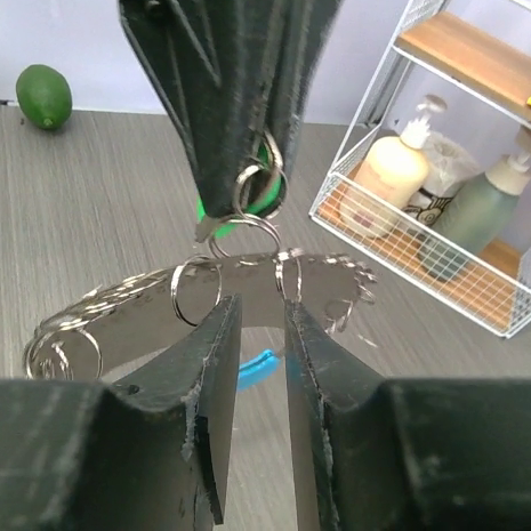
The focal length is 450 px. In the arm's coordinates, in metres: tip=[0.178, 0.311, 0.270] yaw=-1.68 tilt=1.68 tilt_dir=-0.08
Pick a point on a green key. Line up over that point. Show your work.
Green key: pixel (257, 204)
Where the gripper would land: (161, 526)
Error right in the picture: about -0.010 m, ignoring height (the point only appears right of the landing spot because of the viewpoint)
Error up in the picture: about 0.013 m
Picture right, in the arm's axes = (cos(yaw), sin(yaw)) = (cos(-1.68), sin(-1.68)) = (-0.109, -0.994)
Picture up, in the arm's axes = (-sin(yaw), cos(yaw)) = (0.994, -0.109)
Move = error right * picture right + error up * picture up = -0.010 * (-0.109, -0.994) + 0.013 * (0.994, -0.109) = (0.014, 0.009) m
Target = tip + move = (0.178, 0.311) + (0.014, 0.009) = (0.192, 0.320) m
Length of the move = sqrt(0.014^2 + 0.009^2) = 0.017 m
Already lined up (within 0.02 m)? 0.017 < 0.02, so yes
